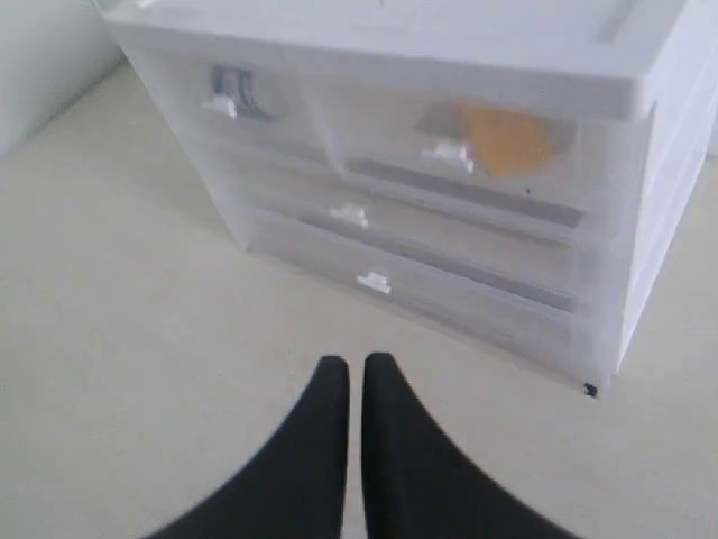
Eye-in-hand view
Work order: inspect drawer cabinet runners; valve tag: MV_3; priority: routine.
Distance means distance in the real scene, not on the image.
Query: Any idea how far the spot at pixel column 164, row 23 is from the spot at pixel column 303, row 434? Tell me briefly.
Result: Around 334 millimeters, point to point.
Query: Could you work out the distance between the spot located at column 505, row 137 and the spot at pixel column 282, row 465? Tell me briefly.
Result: Around 226 millimeters.
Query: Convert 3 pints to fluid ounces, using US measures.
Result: 48 fluid ounces
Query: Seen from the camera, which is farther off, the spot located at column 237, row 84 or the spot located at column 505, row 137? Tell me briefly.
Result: The spot located at column 237, row 84, I'd say.
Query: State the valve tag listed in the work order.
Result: The valve tag is MV_3.
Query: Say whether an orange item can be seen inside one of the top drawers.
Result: Yes, it can
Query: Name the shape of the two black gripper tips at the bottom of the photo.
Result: Tapered, narrowing towards the tips
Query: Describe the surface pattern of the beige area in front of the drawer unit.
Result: Plain, no obvious pattern
